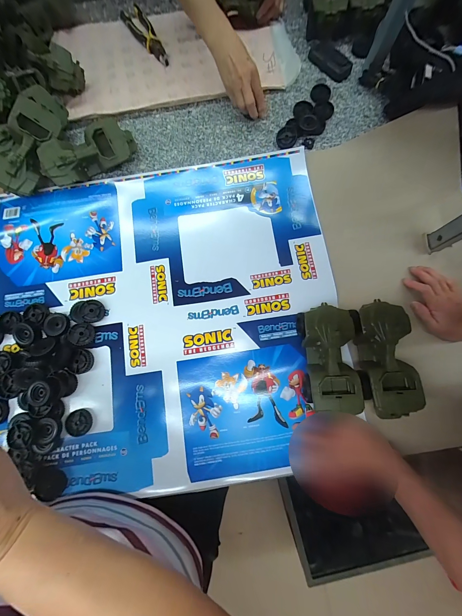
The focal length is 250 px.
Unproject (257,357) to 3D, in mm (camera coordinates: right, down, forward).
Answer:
(51, 93, 471)

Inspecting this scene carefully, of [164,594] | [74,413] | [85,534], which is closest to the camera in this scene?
[164,594]

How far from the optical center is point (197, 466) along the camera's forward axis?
43.4cm

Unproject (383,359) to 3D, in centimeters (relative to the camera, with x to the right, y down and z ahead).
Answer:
(25.2, 8.5, 41.3)

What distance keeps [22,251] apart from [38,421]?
33.9 cm

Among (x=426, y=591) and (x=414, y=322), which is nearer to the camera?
(x=414, y=322)

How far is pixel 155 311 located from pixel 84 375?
6.92 inches

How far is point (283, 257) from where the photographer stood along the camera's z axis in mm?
499

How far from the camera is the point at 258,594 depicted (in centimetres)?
92.4

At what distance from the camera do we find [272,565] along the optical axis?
0.963 m

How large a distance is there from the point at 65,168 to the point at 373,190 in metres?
0.626

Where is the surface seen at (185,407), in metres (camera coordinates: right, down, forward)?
(-0.084, 0.182, 0.458)

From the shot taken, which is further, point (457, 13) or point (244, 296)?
point (457, 13)

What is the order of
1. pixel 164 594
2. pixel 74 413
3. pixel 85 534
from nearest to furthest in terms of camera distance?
pixel 164 594, pixel 85 534, pixel 74 413

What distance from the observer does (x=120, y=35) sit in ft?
2.040

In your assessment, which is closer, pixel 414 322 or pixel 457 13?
pixel 414 322

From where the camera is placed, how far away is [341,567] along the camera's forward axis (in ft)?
2.450

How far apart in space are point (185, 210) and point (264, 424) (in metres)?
0.452

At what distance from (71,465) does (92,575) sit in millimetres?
308

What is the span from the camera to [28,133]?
1.587 feet

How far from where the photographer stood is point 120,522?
0.359 m

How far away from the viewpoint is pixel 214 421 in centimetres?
44.9

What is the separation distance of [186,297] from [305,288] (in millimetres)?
234
